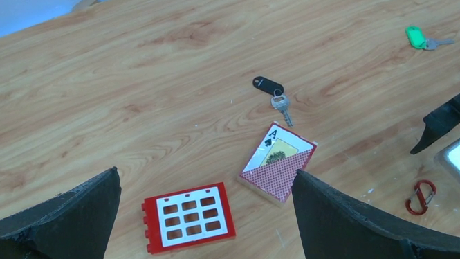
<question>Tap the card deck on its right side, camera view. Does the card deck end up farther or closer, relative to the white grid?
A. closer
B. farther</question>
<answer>A</answer>
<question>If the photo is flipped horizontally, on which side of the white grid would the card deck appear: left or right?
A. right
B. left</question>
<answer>B</answer>
